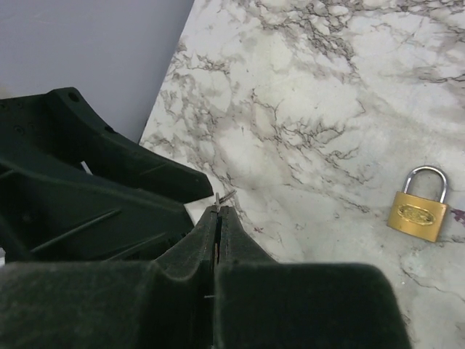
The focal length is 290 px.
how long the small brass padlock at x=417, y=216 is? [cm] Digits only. 6
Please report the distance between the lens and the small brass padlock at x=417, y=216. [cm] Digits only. 22
